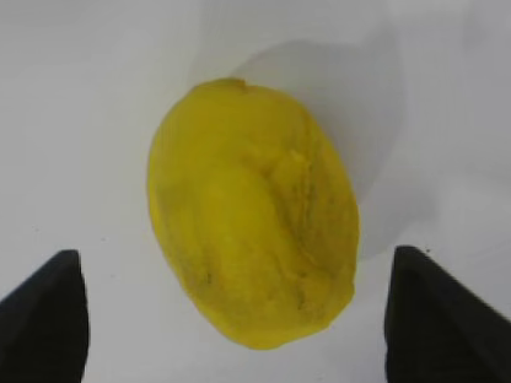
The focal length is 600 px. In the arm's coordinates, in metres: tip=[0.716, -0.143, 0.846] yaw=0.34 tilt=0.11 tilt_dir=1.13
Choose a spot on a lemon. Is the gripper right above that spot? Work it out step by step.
Lemon: at (253, 212)
Going straight down, the gripper lands at: (225, 235)
Gap right in the picture ≈ 0.007 m
Gap up in the picture ≈ 0.005 m
Picture right, in the arm's axes = (cos(yaw), sin(yaw)) = (cos(0.34), sin(0.34)) = (0.943, 0.333)
Picture up, in the arm's axes = (-sin(yaw), cos(yaw)) = (-0.333, 0.943)
Move = gap right * picture right + gap up * picture up = 0.007 * (0.943, 0.333) + 0.005 * (-0.333, 0.943) = (0.005, 0.007) m
New position = tip + move = (0.716, -0.143) + (0.005, 0.007) = (0.721, -0.136) m
Distance to move = sqrt(0.005^2 + 0.007^2) = 0.009 m
Lined up (within 0.02 m)? 0.009 < 0.02, so yes
